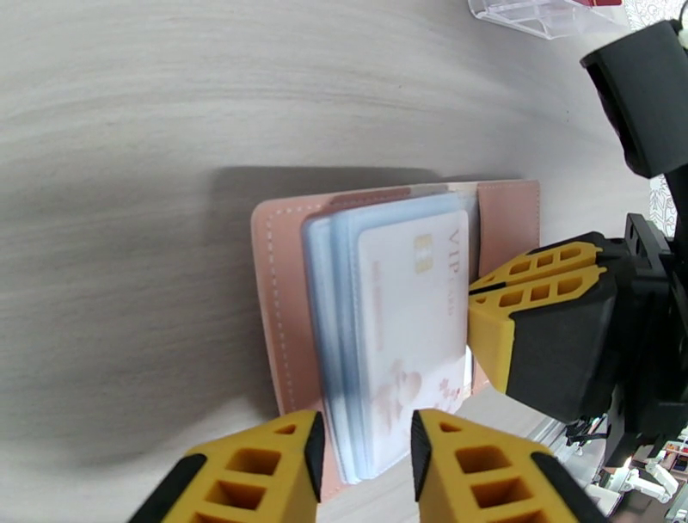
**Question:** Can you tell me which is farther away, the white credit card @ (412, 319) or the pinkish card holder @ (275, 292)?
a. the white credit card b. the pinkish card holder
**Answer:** a

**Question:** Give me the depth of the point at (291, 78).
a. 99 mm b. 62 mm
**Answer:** a

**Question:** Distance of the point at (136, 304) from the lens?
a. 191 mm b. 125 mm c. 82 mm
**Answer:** c

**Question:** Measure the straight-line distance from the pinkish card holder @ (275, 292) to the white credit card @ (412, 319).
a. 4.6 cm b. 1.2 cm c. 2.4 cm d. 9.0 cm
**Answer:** a

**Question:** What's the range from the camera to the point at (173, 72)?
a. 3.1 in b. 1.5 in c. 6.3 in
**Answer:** a

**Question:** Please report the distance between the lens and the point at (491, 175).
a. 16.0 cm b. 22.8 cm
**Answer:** a

